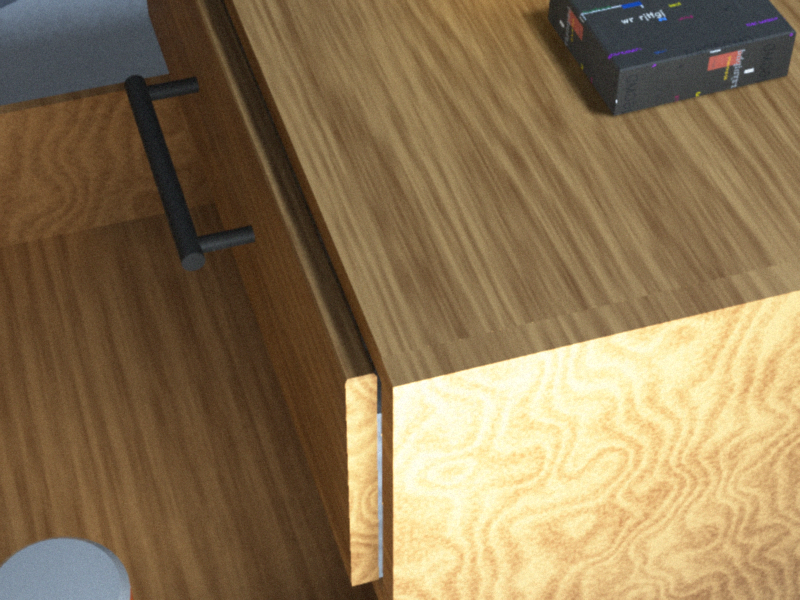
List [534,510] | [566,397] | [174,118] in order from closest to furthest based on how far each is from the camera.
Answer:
1. [566,397]
2. [534,510]
3. [174,118]

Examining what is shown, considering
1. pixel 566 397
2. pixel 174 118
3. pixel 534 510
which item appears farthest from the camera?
pixel 174 118

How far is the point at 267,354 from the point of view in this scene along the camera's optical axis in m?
0.995

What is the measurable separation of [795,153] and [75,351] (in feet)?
1.609

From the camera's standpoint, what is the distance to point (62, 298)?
102.7 centimetres

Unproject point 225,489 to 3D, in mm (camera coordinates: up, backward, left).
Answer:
(-106, -925, 98)

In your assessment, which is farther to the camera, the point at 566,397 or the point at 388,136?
the point at 388,136

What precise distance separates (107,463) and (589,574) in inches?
13.21

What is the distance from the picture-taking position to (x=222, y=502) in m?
0.918

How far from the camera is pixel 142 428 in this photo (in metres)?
0.955

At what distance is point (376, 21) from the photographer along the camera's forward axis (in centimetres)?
73.2

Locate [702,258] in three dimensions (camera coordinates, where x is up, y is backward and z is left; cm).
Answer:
(1.6, -62.9, -11.5)

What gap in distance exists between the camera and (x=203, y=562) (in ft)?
2.922

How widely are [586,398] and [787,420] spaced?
0.104 meters

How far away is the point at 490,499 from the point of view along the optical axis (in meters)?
0.650

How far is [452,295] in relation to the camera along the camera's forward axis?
61.5 cm

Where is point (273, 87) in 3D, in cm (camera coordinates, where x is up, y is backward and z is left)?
(9.0, -70.0, 5.4)

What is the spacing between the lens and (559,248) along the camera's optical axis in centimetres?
63.3

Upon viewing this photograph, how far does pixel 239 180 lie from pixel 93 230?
13.09 inches

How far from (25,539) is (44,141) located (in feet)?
0.830

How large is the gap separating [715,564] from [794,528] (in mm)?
39

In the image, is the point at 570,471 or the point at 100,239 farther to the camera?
the point at 100,239
